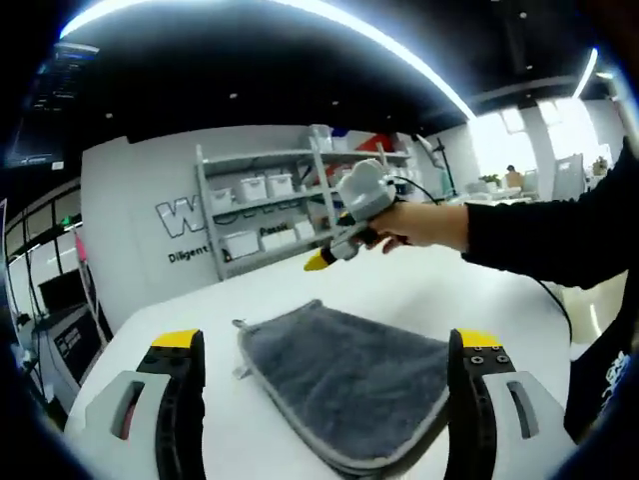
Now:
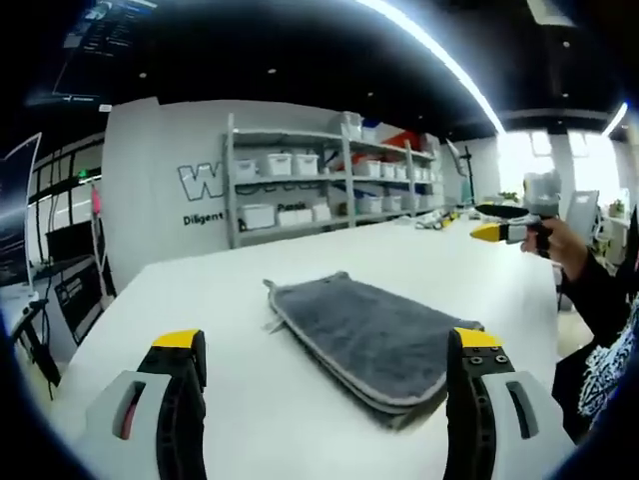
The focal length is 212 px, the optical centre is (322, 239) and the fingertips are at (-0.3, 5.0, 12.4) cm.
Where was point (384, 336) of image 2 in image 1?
[353, 379]
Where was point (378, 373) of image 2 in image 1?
[341, 429]
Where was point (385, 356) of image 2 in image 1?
[352, 406]
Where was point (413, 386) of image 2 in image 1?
[382, 444]
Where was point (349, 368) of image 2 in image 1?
[309, 424]
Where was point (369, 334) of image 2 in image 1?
[337, 377]
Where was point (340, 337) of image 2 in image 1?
[305, 383]
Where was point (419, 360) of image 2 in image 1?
[391, 408]
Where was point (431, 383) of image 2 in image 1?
[405, 439]
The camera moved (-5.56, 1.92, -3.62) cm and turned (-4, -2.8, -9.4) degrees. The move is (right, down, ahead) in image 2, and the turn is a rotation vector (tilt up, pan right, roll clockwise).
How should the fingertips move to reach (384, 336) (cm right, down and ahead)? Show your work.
Match in image 1: (353, 379)
Lens distortion: too large to triangulate
Depth by eye: about 22.5 cm
Right of the camera: about 7.4 cm
Down from the camera: about 11.5 cm
From the fingertips = (right, down, depth) - fingertips = (7.4, 11.5, 22.5) - (-0.3, 5.0, 12.4) = (7.7, 6.5, 10.1) cm
Between the fingers? no
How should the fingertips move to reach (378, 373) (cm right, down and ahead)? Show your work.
Match in image 1: (341, 429)
Lens distortion: too large to triangulate
Depth by eye: about 16.5 cm
Right of the camera: about 5.3 cm
Down from the camera: about 12.5 cm
From the fingertips = (right, down, depth) - fingertips = (5.3, 12.5, 16.5) - (-0.3, 5.0, 12.4) = (5.6, 7.5, 4.1) cm
Between the fingers? no
